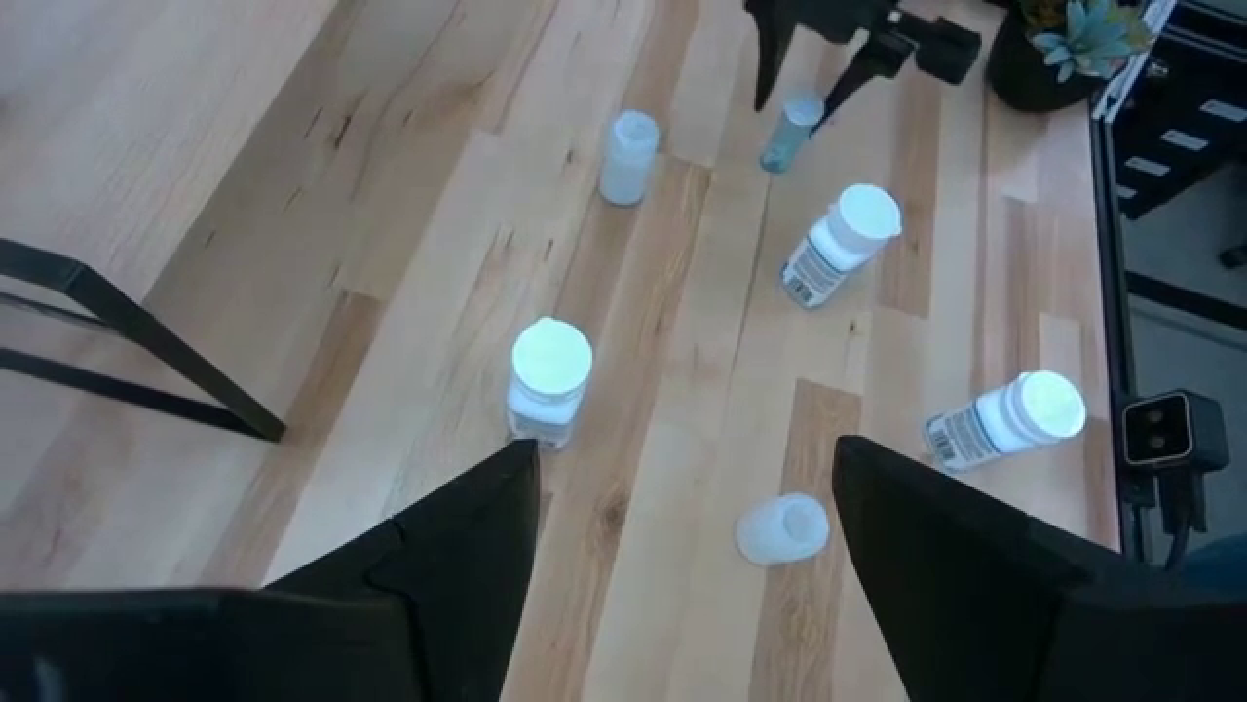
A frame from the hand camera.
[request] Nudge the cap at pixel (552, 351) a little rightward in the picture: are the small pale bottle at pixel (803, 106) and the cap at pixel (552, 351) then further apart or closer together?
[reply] closer together
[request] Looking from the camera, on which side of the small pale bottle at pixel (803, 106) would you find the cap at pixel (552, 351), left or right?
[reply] left
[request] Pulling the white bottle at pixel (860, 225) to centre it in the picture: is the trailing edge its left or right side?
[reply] right
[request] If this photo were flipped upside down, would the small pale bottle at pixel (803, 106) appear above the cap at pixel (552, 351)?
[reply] no
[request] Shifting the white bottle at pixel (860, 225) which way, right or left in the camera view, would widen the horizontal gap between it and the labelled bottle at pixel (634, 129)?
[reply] right
